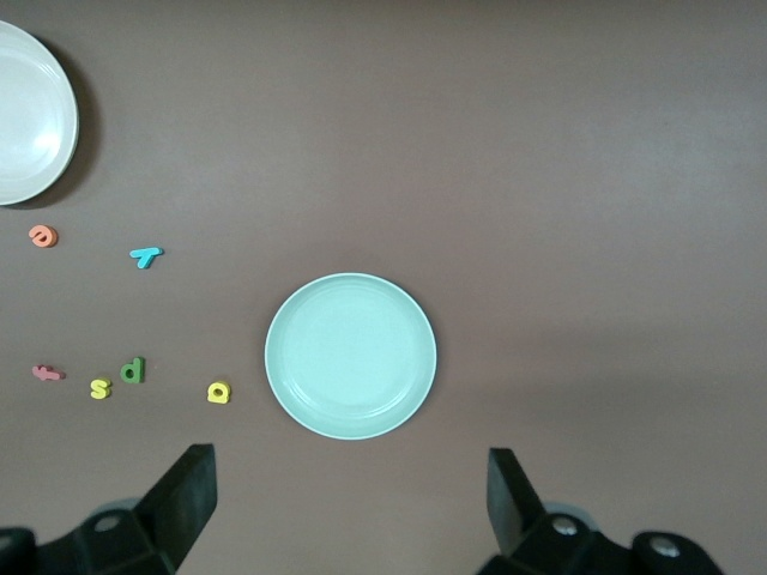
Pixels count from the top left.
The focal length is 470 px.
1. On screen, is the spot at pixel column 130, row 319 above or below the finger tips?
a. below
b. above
b
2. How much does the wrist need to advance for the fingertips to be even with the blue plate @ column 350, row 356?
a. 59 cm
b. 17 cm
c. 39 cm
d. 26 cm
c
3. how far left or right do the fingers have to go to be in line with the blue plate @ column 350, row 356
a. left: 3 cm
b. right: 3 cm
a
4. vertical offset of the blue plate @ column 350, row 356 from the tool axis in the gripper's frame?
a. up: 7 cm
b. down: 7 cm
b
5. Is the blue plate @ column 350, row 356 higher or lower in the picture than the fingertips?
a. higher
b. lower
a
